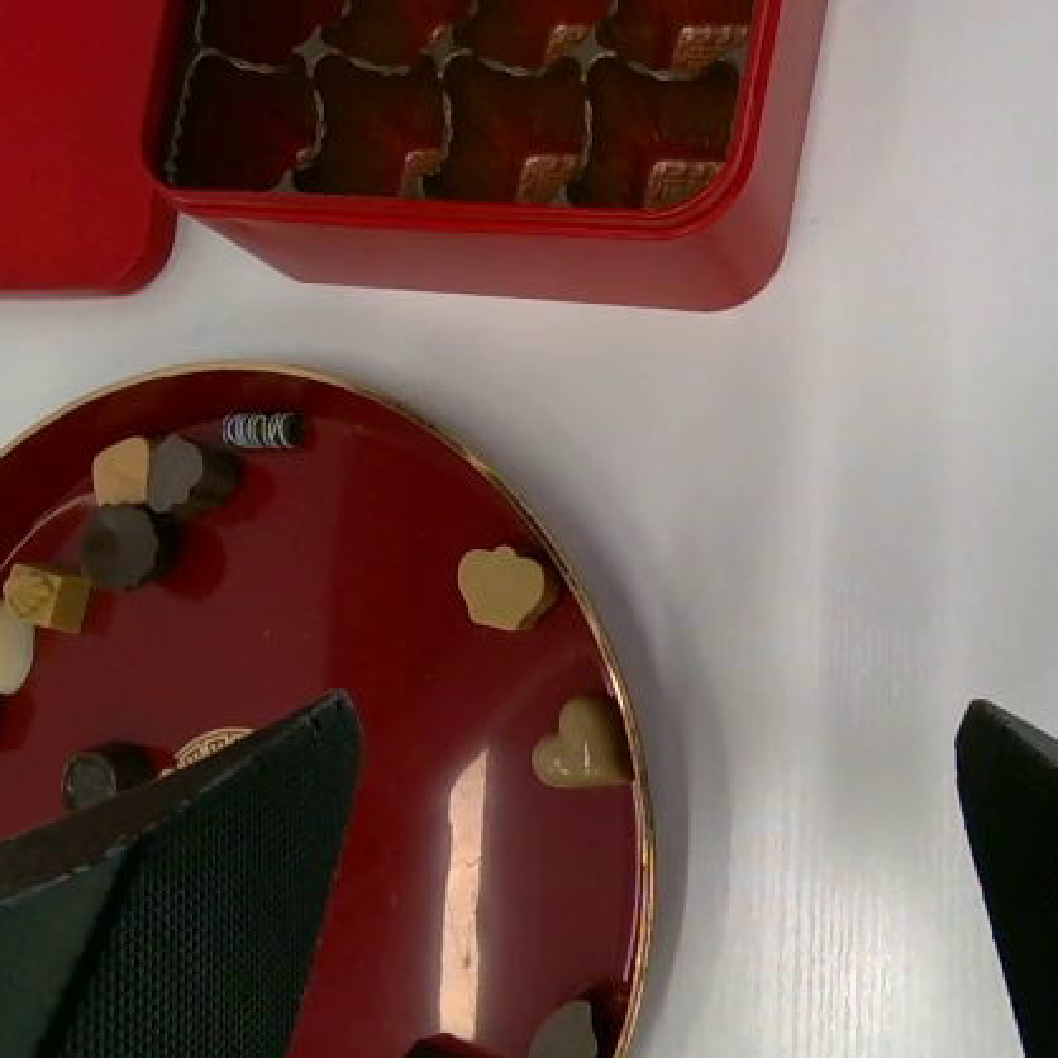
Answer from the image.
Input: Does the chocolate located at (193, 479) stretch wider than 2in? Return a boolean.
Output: False
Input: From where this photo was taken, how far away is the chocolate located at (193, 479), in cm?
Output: Its depth is about 31.8cm.
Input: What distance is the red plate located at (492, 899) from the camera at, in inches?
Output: Somewhere near 11.7in.
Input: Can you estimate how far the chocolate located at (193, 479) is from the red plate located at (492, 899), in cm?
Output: I get 16.5cm.
